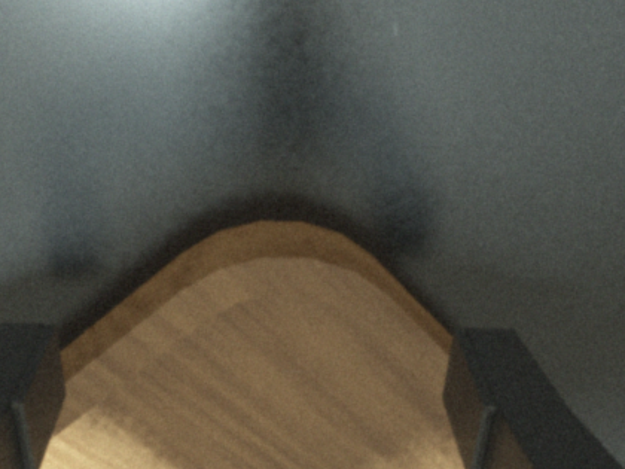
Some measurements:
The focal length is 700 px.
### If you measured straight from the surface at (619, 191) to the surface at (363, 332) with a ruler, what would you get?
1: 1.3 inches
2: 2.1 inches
2: 2.1 inches

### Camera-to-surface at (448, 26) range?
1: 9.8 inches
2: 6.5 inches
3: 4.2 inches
3: 4.2 inches

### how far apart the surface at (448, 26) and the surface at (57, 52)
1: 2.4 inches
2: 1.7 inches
1: 2.4 inches

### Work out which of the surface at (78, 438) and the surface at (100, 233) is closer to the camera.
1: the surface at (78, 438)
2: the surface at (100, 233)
2: the surface at (100, 233)

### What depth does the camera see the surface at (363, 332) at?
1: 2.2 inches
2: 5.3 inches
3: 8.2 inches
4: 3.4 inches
2: 5.3 inches

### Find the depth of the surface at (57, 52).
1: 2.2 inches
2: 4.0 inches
2: 4.0 inches

